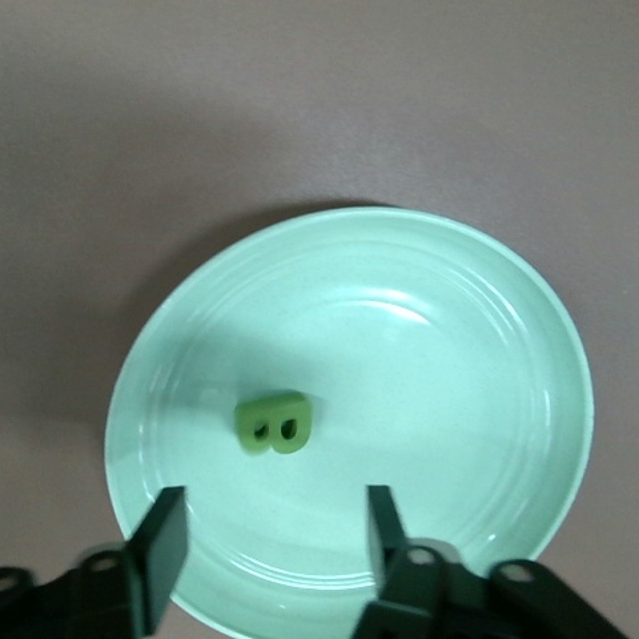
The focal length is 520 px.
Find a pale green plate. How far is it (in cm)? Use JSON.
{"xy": [434, 353], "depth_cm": 21.7}
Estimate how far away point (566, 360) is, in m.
0.21
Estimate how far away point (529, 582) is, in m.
0.10
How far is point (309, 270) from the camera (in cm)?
19.7
